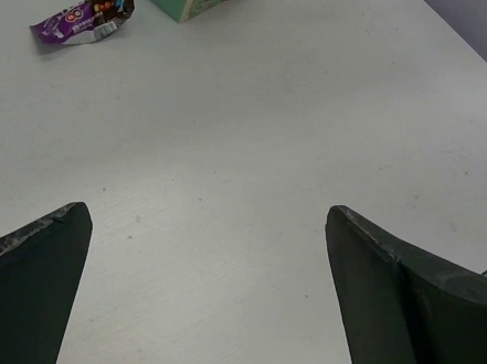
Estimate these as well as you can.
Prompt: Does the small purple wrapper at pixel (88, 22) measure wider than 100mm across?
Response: no

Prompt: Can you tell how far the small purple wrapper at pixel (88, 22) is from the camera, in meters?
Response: about 0.50m

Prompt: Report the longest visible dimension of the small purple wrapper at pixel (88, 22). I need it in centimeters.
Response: about 12cm

